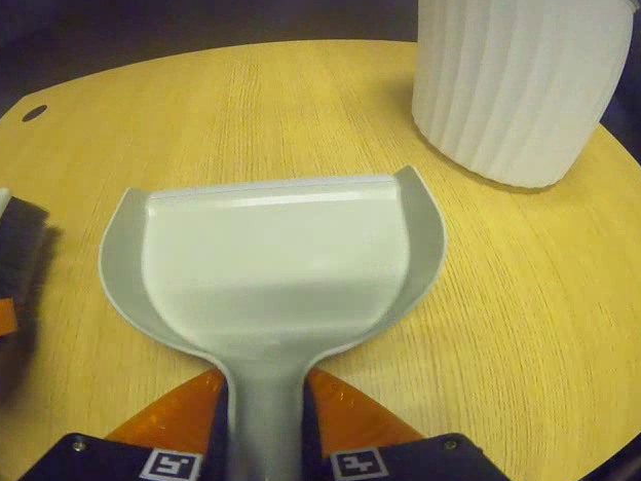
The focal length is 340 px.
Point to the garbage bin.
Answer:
(511, 54)

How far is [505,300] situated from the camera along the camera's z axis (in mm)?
179

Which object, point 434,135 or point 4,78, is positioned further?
point 4,78

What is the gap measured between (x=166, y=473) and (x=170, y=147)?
0.267 meters

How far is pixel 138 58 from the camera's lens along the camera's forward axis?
0.421 meters

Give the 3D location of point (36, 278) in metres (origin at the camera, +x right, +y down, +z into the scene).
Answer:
(-0.192, 0.028, 0.171)

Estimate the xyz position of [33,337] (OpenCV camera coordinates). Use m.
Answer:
(-0.174, 0.069, 0.145)

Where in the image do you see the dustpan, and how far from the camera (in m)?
(274, 270), 0.176 m

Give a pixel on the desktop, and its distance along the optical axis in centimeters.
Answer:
(532, 333), 16.6 centimeters

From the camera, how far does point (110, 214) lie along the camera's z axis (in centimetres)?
20.7

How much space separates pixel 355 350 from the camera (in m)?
0.159

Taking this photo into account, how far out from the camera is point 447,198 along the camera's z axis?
0.752ft

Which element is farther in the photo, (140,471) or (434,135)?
(434,135)

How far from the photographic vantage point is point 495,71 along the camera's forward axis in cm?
17.9

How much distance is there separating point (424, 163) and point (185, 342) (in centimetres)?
21.9

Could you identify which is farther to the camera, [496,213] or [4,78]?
[4,78]

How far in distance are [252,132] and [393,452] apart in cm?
27.1

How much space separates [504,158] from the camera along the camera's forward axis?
22.2cm

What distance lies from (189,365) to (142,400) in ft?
0.112

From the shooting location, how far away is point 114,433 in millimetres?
74
